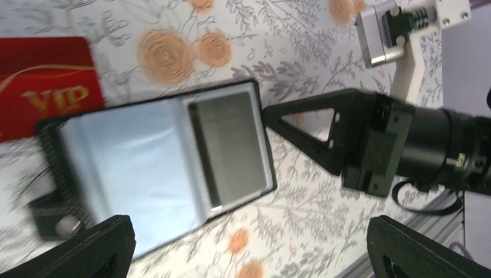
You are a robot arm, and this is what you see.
Operator: Where does the red card lie, in mm, relative to the point between the gripper's closed fingertips? Use camera axes x right, y down, z forward.
Robot: (-115, -63, 48)
